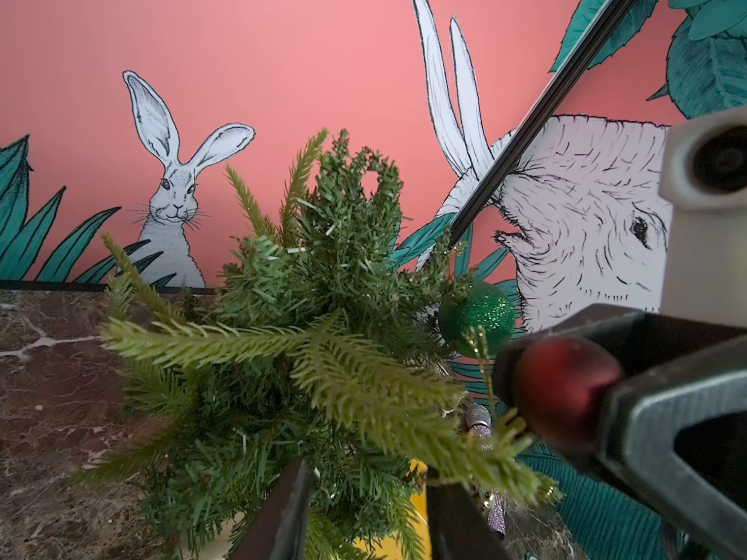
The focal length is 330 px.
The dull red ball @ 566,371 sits 59 mm from the gripper's fingertips.
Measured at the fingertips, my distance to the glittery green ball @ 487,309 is 173 mm.
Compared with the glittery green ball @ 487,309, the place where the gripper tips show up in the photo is lower.
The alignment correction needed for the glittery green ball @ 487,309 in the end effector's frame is 89 mm right and 37 mm down.
